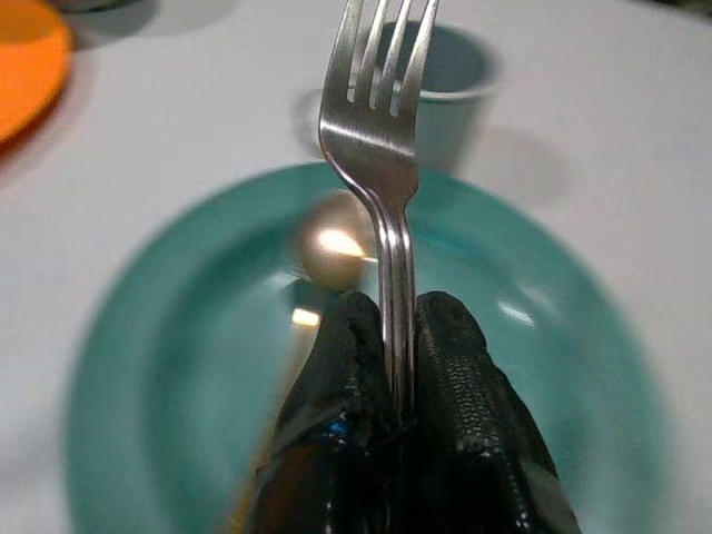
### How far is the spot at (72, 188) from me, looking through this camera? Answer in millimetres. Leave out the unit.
254

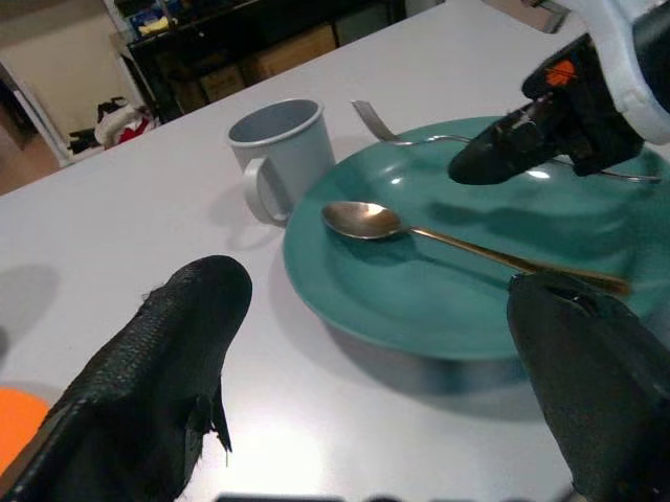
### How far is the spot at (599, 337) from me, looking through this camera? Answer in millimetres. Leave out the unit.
68

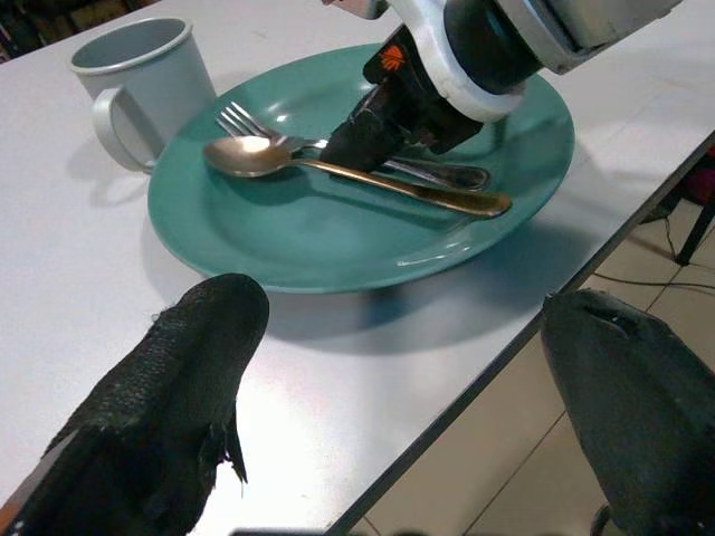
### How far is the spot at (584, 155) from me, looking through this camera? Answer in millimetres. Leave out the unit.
246

